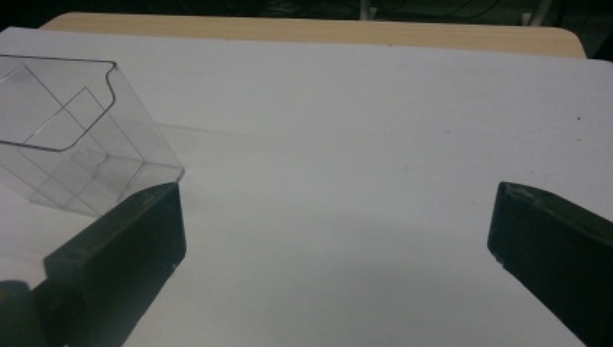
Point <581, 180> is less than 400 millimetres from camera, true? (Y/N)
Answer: Y.
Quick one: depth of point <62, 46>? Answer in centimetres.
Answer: 44.1 centimetres.
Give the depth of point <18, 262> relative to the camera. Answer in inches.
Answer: 9.0 inches.
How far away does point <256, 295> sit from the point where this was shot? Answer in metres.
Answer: 0.194 metres.
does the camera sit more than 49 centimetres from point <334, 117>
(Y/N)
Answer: N.
